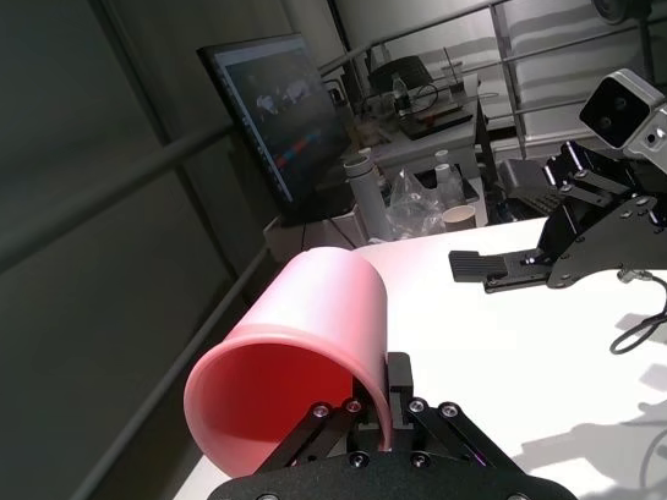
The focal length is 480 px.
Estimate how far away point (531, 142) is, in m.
3.22
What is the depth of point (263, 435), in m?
0.18
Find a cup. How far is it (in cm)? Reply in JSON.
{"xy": [312, 336], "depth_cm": 14.0}
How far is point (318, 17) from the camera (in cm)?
298.2
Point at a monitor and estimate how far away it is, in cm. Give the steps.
Location: (268, 84)
Endpoints: (248, 42), (320, 177)
Size in pixels = √((320 − 248)² + (177 − 42)²) = 153 px
Physical size ≈ 36.9 cm
Distance from the camera = focal length × physical size ÷ size in pixels = 480 × 36.9 ÷ 153 = 115.8 cm
